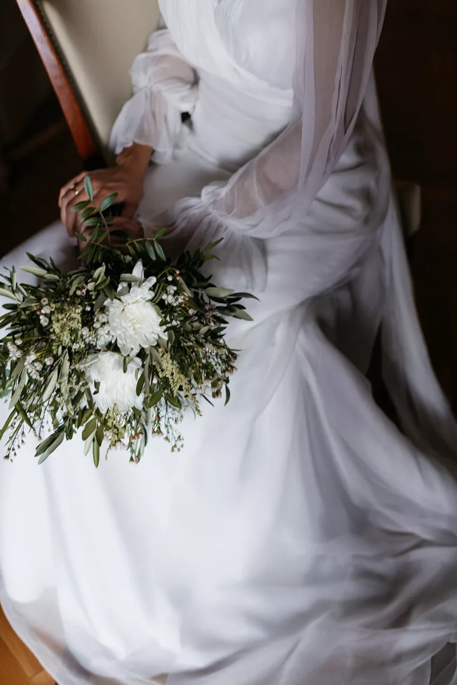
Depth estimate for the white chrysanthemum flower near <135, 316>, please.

4.1ft

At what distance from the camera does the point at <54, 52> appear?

5.3ft

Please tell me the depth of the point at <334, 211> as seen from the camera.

5.0ft

